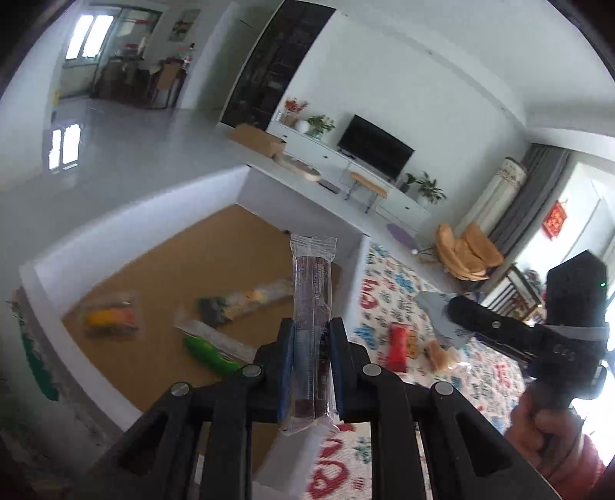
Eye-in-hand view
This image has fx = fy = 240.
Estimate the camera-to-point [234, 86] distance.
~2.5 m
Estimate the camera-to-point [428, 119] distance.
~2.3 m
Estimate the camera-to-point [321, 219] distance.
~0.5 m
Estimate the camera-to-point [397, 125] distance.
~2.4 m
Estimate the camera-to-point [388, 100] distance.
~2.3 m
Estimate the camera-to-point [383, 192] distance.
~2.6 m
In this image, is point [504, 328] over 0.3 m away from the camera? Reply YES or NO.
NO
